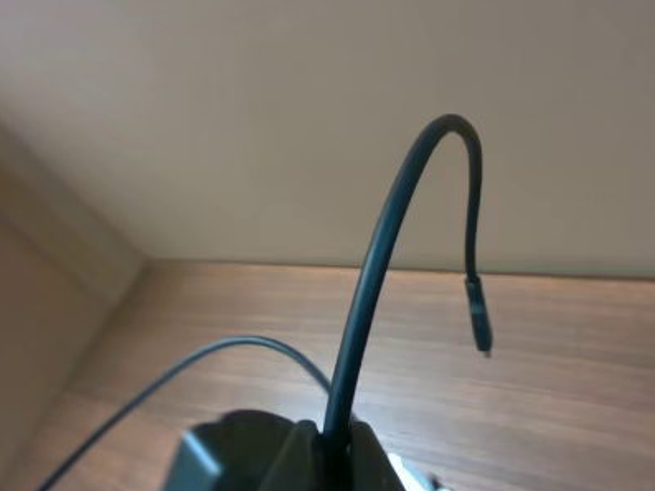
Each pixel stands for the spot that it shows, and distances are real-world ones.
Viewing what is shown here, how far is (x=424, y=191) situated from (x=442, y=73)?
6.32 inches

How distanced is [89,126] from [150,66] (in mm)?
204

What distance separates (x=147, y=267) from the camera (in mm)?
1024

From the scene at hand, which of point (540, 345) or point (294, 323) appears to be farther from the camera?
point (294, 323)

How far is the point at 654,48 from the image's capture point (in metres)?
0.36

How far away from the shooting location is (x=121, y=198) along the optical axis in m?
0.88

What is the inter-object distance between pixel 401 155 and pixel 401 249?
17.2 cm

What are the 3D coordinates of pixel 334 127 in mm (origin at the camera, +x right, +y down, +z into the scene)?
(7, -121, 550)

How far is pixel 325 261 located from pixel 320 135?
26.0cm

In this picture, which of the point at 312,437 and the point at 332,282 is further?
the point at 332,282

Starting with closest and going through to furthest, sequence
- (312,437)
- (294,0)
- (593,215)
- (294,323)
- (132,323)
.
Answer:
1. (312,437)
2. (294,0)
3. (593,215)
4. (294,323)
5. (132,323)

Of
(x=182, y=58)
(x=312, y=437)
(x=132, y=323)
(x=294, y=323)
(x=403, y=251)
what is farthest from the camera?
(x=132, y=323)

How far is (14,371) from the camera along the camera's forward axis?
853mm

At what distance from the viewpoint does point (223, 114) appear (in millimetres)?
600

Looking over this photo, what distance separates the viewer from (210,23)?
1.624 feet

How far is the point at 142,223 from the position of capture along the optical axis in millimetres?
928

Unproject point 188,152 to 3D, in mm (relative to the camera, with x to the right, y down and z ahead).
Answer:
(-178, -120, 692)

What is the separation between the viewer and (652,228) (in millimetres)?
495

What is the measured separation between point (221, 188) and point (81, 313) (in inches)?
16.13

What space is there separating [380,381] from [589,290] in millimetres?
251

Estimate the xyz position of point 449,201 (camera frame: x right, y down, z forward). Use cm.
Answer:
(13.2, -4.7, 57.6)

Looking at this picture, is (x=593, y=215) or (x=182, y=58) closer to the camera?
(x=593, y=215)

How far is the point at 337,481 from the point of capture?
0.09 metres
